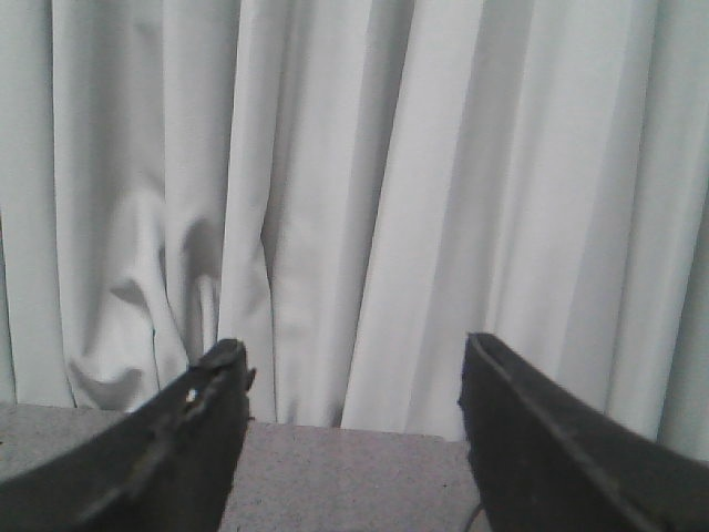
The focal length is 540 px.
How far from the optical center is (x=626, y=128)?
2.000ft

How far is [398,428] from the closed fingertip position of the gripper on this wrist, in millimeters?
597

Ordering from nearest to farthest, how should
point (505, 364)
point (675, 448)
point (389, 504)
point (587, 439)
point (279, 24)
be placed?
point (587, 439) < point (505, 364) < point (389, 504) < point (279, 24) < point (675, 448)

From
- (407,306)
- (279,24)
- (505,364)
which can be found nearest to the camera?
(505,364)

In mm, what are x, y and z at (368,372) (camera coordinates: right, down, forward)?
(16, 157, 663)

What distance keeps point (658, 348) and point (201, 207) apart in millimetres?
573

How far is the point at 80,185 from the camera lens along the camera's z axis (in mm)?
598

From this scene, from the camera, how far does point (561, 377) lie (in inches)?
25.89

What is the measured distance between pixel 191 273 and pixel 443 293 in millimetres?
300

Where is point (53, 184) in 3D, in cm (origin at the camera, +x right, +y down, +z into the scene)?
(-32.5, -6.4, 59.4)

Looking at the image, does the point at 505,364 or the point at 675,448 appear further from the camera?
the point at 675,448

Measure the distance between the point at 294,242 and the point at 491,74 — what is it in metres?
0.30

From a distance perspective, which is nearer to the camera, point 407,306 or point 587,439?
point 587,439

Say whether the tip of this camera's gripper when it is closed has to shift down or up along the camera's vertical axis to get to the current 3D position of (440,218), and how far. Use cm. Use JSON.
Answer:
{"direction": "up", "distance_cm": 6.1}

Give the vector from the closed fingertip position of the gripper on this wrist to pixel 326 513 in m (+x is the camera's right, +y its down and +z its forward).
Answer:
(-0.027, 0.223, 0.405)

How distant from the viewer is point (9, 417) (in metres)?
0.62

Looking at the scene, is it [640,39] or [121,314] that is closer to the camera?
[640,39]

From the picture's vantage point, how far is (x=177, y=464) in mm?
71

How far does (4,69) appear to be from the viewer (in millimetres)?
571

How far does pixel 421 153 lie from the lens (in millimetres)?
614

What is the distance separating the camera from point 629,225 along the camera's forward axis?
650 mm

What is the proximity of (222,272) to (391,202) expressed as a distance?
21.8cm

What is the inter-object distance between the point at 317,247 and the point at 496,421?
55.5 centimetres

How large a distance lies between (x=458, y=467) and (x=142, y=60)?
1.913 ft

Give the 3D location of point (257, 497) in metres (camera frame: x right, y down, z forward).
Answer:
(-0.095, 0.245, 0.534)

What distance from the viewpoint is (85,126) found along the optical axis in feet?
1.95

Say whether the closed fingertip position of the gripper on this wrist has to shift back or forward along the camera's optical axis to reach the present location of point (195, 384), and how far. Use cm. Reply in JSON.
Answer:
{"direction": "back", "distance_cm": 2.7}
